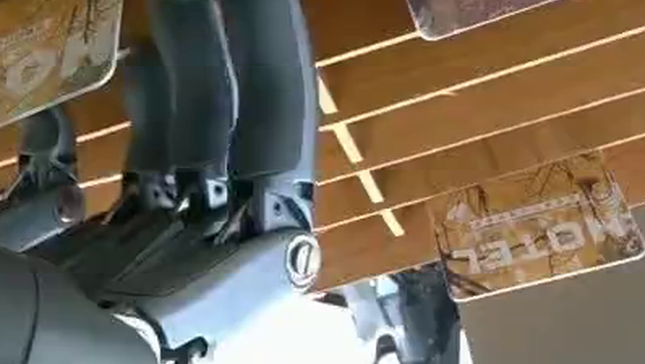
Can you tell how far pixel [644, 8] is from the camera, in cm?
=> Depth: 17.3 cm.
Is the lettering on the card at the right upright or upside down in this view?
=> Upside down.
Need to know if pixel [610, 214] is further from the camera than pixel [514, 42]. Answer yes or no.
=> yes
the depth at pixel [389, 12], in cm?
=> Close to 16.9 cm.
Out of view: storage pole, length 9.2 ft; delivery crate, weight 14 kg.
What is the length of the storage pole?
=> 9.2 ft.
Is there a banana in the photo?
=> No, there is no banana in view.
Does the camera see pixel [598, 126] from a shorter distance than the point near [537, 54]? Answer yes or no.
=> no
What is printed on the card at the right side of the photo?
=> It has pale lettering that looks like the word MOTEL, upside down, over a brownish picture with bare branches.
